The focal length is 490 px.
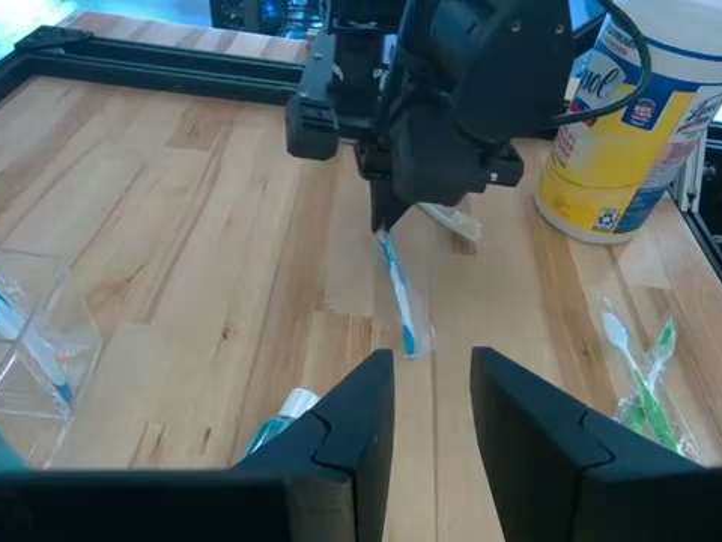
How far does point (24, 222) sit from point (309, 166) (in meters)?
0.24

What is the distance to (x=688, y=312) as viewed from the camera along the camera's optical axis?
397mm

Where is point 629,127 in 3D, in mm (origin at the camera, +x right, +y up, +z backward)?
(209, 112, -365)

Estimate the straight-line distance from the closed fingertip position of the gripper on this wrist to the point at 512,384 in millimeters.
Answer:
28

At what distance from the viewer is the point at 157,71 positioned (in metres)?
0.57

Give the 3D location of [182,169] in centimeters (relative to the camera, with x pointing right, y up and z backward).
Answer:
(-16.9, 9.7, -47.6)

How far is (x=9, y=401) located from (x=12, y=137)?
30.2 centimetres

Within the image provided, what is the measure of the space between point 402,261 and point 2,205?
1.103 feet

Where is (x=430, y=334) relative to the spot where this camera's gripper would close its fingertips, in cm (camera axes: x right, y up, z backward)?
(3.5, -2.8, -25.3)

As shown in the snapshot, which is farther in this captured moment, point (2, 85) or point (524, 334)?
point (2, 85)

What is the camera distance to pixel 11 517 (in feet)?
0.12

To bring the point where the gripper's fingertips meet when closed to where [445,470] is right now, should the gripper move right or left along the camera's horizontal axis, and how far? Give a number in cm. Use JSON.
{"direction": "right", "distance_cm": 3.5}

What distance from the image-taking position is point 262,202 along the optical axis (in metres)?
0.45

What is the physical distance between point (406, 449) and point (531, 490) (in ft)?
0.79

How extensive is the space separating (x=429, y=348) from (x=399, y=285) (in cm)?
6.0

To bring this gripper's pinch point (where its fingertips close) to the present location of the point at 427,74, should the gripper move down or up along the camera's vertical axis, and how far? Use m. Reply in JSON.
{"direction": "up", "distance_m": 0.144}

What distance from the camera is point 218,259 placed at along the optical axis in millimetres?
398

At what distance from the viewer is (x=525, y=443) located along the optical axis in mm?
73

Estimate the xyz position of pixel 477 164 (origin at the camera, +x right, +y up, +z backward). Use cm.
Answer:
(7.4, 6.7, -30.4)

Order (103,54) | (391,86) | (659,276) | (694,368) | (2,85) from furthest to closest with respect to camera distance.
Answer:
(103,54) → (2,85) → (659,276) → (694,368) → (391,86)

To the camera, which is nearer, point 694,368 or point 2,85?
point 694,368

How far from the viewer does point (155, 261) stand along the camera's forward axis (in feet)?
1.28

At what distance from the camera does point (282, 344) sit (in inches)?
13.66

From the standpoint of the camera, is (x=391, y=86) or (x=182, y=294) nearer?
(x=391, y=86)

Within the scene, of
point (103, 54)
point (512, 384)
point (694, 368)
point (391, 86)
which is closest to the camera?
point (512, 384)

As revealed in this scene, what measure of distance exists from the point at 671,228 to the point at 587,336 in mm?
199

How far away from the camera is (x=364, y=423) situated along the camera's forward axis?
2.72 inches
